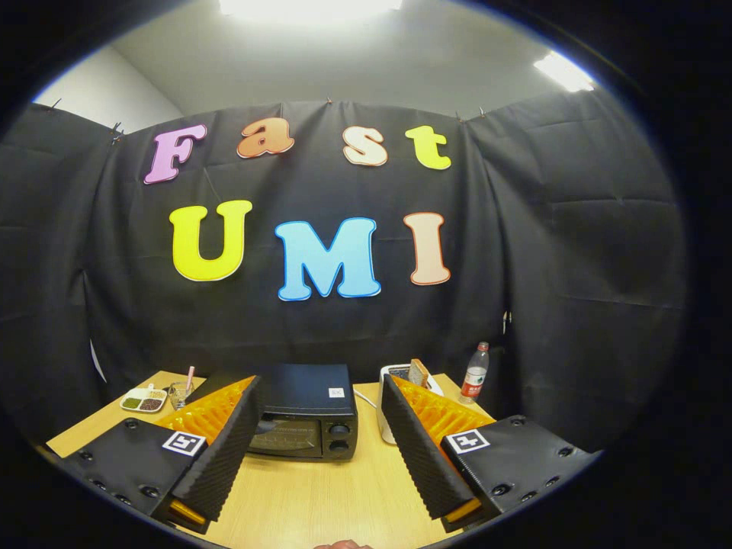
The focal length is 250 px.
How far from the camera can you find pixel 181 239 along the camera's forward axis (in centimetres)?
64.7

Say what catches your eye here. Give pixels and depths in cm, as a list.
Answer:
- divided snack dish (143, 399): 36.5 cm

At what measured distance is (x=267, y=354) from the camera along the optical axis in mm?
718

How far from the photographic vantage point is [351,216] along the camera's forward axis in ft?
2.679

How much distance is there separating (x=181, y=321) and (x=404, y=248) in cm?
83.0

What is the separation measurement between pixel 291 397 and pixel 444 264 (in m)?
0.723

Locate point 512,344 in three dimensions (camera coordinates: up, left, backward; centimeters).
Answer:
(-29.8, -58.4, -79.0)

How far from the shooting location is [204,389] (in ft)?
1.155

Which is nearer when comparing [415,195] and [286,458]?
[286,458]

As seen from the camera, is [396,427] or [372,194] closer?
[396,427]

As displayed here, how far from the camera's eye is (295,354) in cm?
74.6

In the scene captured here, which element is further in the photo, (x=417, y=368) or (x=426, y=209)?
(x=426, y=209)

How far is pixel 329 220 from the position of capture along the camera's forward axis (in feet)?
2.609

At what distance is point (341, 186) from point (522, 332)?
2.946 ft

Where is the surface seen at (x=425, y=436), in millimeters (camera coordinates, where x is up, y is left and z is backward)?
(-72, -27, -74)

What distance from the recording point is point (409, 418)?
9.4 centimetres

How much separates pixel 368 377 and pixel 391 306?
1.009 ft

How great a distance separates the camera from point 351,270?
2.644ft
